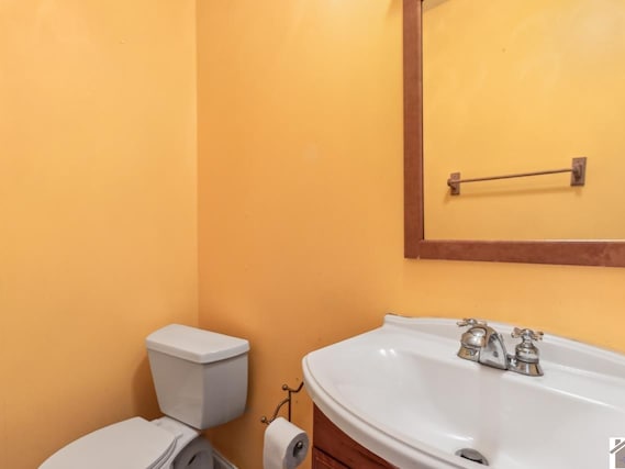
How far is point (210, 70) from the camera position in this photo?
1.60m

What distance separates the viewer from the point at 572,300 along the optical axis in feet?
2.44

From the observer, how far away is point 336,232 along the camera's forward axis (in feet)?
3.70

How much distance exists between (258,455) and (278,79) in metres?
1.47

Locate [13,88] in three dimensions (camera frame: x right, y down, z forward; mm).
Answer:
(-1058, -517, 1203)

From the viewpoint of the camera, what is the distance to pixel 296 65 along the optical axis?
48.9 inches

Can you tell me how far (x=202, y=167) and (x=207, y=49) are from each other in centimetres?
54

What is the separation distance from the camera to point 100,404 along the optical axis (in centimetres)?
141

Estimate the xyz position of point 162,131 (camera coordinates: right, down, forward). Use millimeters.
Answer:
(-690, -473, 1586)

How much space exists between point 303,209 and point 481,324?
0.66 metres

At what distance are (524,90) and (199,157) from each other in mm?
1344

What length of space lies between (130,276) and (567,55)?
5.29 feet

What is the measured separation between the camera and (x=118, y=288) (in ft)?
4.79

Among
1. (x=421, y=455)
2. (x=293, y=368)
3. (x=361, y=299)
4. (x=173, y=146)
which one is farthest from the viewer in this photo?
(x=173, y=146)

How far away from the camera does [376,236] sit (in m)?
1.04

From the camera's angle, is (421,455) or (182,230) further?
(182,230)

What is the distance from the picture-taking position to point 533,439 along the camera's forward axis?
648 millimetres

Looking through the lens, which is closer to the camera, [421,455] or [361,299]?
[421,455]

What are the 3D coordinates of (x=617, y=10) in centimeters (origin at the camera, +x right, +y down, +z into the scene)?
(59, -44, 71)

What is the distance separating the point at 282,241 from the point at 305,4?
0.82 metres

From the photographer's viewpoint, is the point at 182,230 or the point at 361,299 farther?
the point at 182,230

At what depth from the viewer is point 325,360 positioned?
0.74 m

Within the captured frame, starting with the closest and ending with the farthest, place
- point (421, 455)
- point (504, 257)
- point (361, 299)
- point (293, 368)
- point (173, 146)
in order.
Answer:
point (421, 455), point (504, 257), point (361, 299), point (293, 368), point (173, 146)
